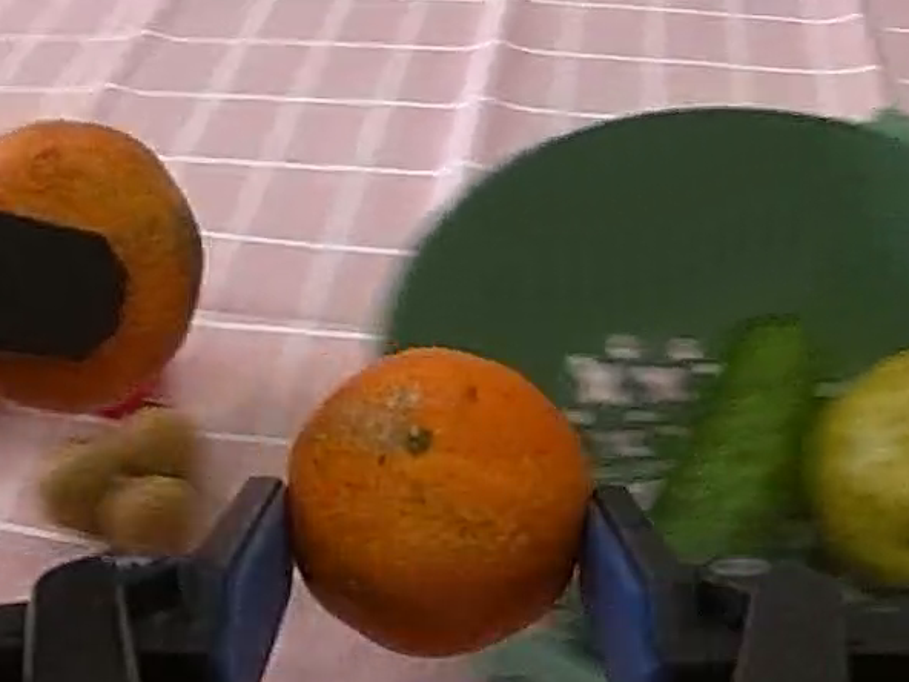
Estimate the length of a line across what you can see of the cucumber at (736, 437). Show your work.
Real size: about 3.3 cm
Endpoints: (692, 417), (800, 466)
Size in the image = sqrt((800 - 692)^2 + (466 - 417)^2) = 119 px
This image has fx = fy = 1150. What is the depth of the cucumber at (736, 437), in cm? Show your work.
Distance = focal length * real size / size in the image = 1150 * 3.3 / 119 = 31.9 cm
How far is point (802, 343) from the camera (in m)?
0.334
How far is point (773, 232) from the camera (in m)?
0.348
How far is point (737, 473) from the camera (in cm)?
28.6
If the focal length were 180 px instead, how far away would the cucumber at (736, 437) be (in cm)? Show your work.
Distance = focal length * real size / size in the image = 180 * 3.3 / 119 = 5.0 cm
